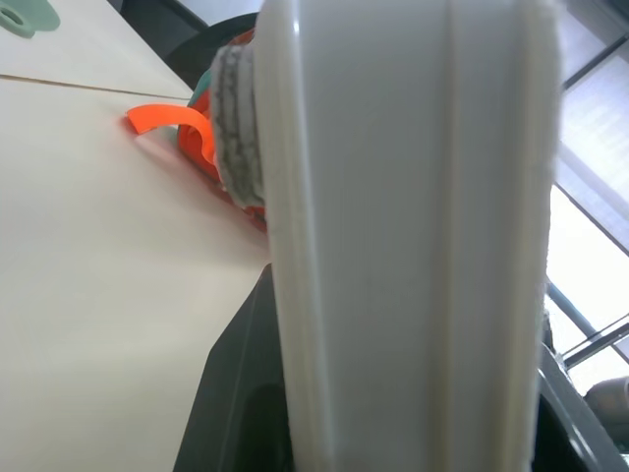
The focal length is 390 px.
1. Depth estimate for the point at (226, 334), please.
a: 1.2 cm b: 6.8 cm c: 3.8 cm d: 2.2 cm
b
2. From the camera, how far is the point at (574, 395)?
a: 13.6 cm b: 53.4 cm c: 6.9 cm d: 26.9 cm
c
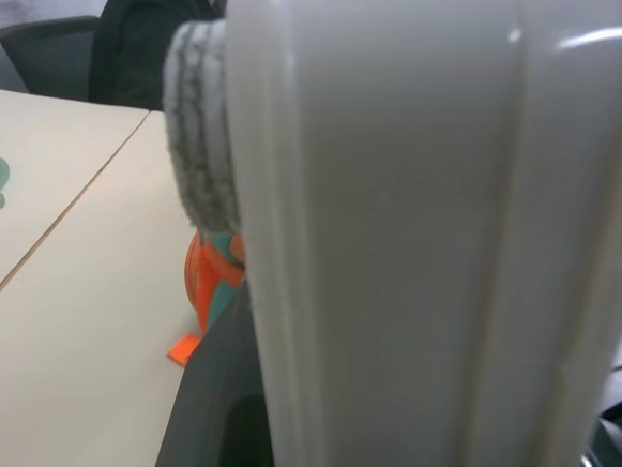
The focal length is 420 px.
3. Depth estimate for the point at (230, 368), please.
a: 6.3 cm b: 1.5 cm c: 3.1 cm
a
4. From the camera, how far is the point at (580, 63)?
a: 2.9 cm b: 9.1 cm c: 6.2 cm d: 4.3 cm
d
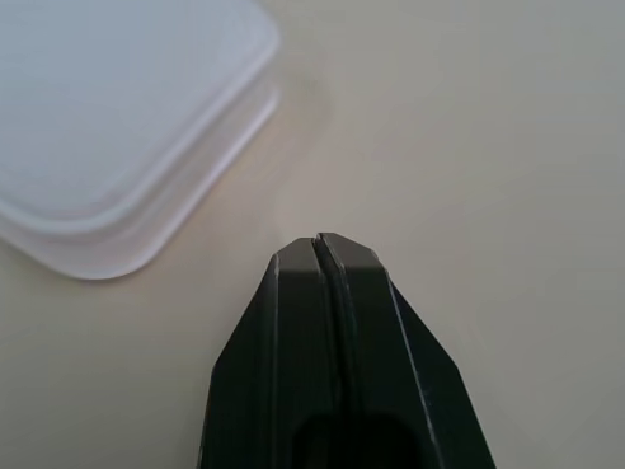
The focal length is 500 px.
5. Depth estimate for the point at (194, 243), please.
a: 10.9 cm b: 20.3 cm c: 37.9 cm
a
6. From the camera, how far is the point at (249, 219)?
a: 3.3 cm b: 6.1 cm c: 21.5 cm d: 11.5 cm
d
